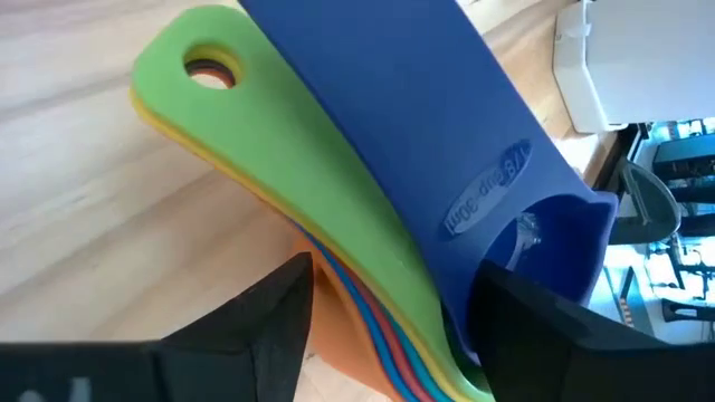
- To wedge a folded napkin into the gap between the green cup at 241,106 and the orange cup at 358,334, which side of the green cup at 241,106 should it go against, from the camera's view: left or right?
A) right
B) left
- A
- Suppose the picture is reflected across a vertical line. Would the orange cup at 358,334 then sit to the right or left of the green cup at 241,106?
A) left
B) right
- A
